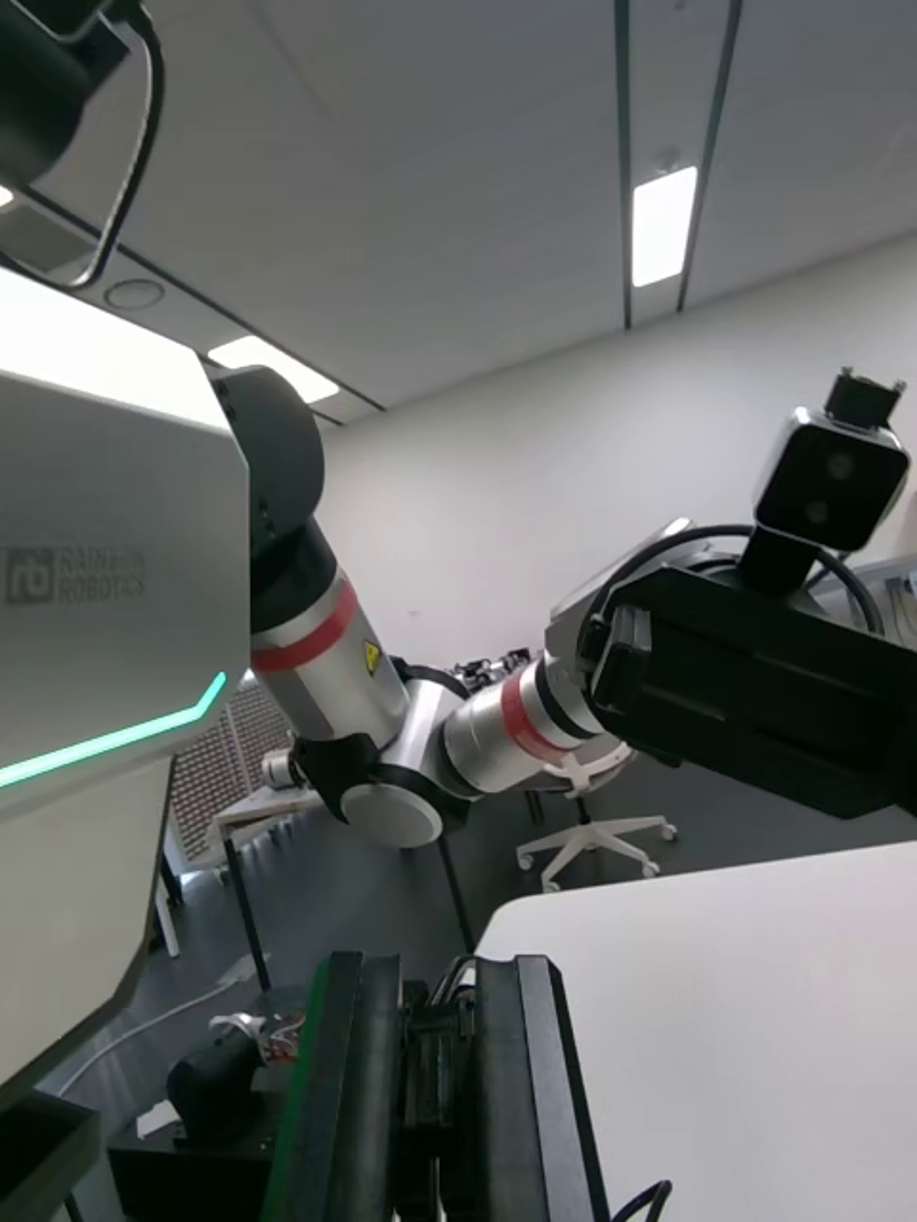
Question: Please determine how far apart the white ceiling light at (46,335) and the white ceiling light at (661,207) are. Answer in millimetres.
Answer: 4173 millimeters.

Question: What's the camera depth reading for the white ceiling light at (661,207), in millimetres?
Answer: 3717 millimeters.

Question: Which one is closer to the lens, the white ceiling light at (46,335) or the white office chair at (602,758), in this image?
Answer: The white ceiling light.

